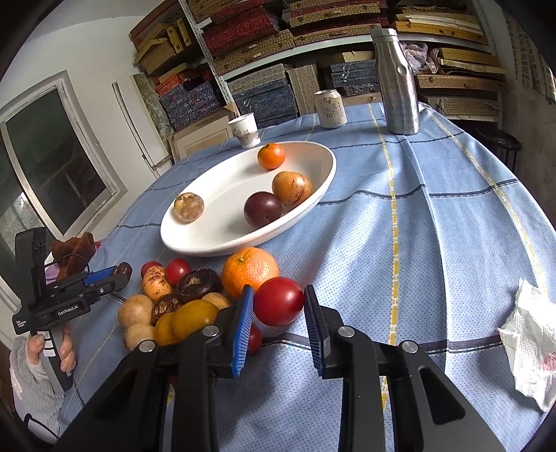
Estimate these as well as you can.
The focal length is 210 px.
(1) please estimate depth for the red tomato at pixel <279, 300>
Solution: about 11.4 cm
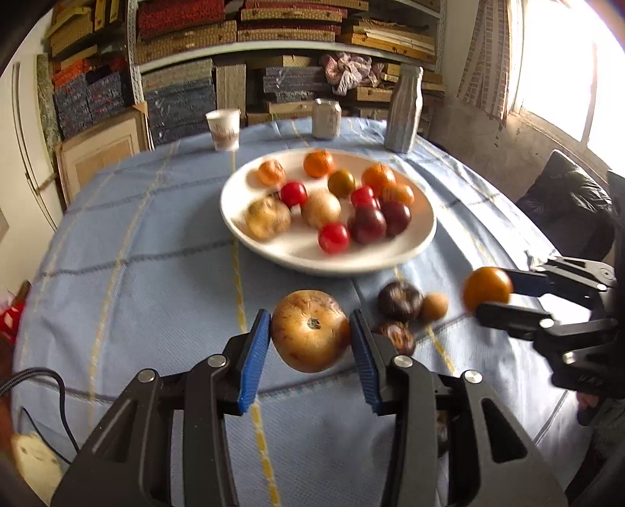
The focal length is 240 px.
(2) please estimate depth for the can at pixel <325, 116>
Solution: about 46.0 cm
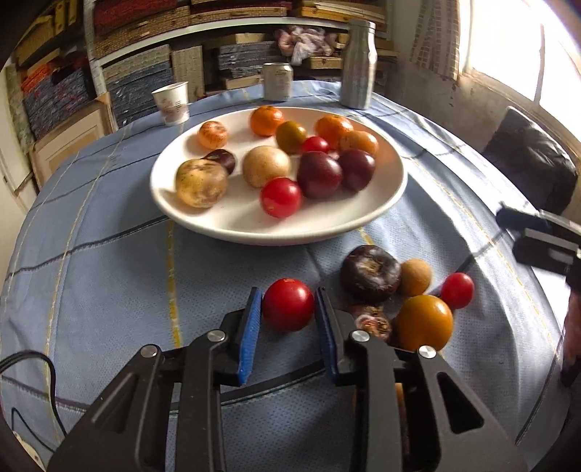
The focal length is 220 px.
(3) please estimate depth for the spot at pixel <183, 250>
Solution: about 16.7 cm
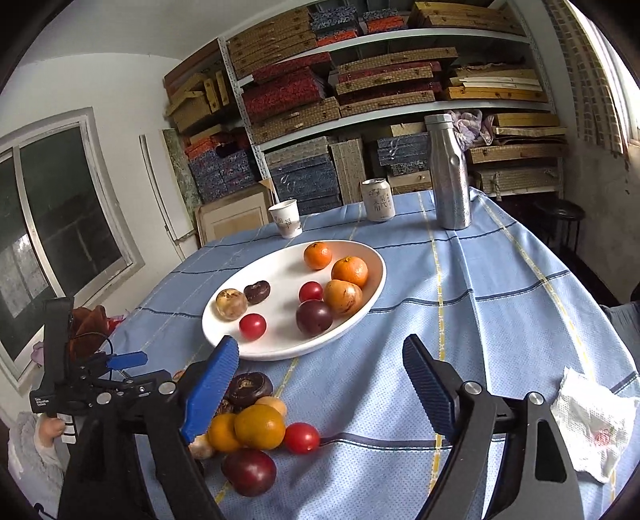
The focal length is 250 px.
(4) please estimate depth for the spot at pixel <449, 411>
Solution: about 6.3 cm
